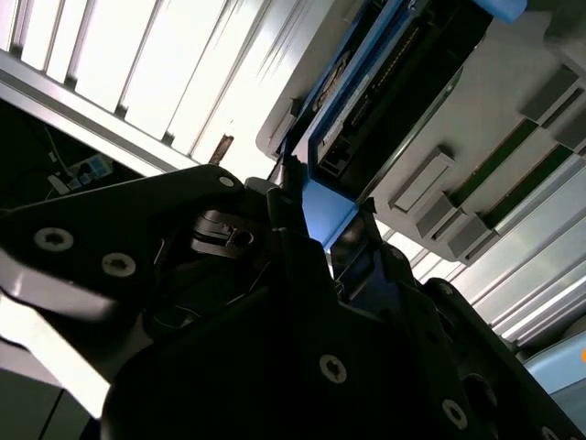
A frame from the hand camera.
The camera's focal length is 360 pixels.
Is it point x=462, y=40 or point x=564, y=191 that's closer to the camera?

Point x=462, y=40

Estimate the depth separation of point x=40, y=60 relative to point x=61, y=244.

Around 19.5 cm

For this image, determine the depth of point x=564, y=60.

Around 11.9 cm

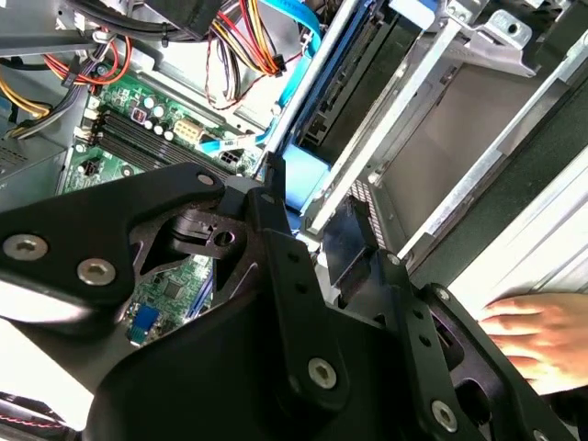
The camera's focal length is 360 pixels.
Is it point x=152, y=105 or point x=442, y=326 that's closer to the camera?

Point x=442, y=326

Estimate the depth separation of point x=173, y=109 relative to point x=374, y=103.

Around 14.1 cm

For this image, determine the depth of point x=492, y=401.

Around 8.8 cm

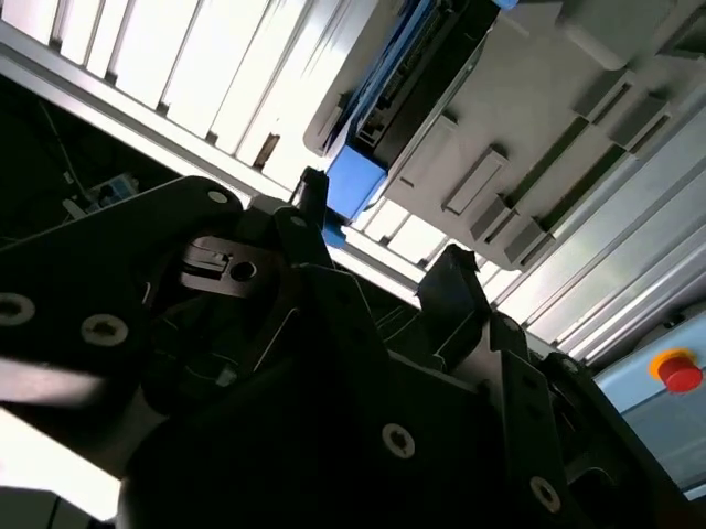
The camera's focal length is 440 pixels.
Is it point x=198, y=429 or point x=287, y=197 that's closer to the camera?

Point x=198, y=429

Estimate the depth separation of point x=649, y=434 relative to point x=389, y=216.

Around 6.9 cm

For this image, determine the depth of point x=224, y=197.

Around 10.5 cm

